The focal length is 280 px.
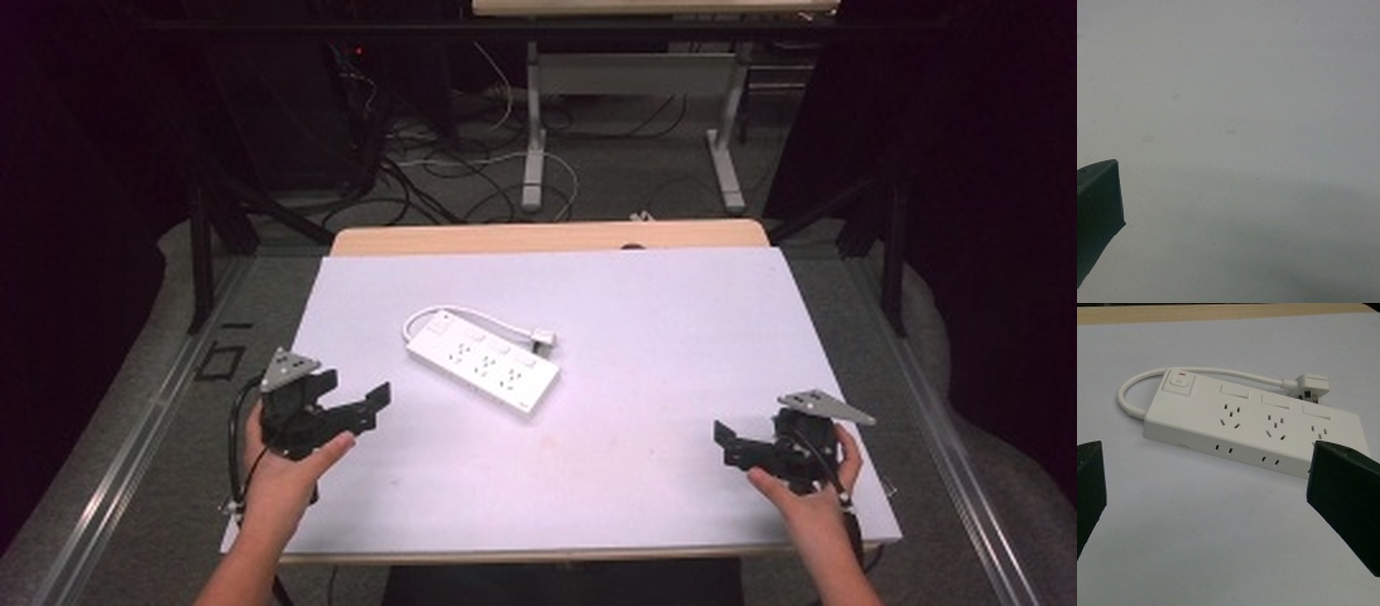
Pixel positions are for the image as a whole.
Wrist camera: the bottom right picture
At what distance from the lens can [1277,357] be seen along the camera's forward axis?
1.327 feet

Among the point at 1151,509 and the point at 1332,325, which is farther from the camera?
the point at 1332,325

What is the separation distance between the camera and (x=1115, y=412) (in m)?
0.266

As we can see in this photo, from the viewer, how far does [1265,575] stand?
205 mm

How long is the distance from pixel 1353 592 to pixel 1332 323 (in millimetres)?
468

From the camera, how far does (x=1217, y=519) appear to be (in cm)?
22.2

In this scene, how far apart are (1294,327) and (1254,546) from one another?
40.0 centimetres

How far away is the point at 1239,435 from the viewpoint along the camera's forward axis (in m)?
0.253

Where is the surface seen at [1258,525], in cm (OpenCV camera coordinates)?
(2.3, 5.8, 22.8)

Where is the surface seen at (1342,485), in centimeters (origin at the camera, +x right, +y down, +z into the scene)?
(3.6, 1.0, 9.3)

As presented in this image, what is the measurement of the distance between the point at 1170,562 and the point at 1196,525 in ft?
0.114

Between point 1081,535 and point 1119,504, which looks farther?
point 1119,504

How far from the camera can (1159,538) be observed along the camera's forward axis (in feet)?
0.655

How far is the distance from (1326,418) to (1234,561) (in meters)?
0.176

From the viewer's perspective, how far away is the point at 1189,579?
188 mm

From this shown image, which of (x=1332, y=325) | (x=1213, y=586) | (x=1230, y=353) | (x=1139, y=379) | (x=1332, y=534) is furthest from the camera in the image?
(x=1332, y=325)

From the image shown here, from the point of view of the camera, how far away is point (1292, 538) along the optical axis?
0.230 metres
